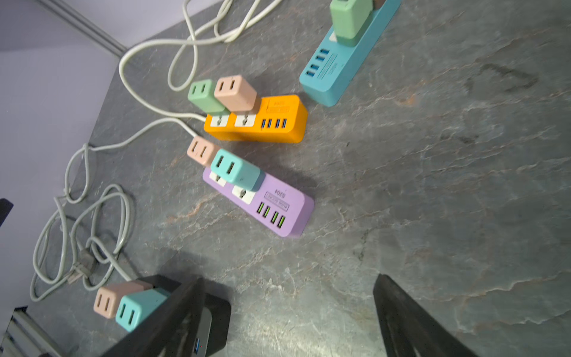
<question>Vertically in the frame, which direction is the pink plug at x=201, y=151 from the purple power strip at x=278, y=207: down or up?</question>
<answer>up</answer>
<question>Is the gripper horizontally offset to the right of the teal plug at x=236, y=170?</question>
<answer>Yep</answer>
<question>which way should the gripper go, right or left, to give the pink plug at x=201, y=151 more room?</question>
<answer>right</answer>
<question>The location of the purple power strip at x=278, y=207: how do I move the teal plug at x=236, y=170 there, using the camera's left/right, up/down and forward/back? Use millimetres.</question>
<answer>right 41 / down 38 / forward 20</answer>
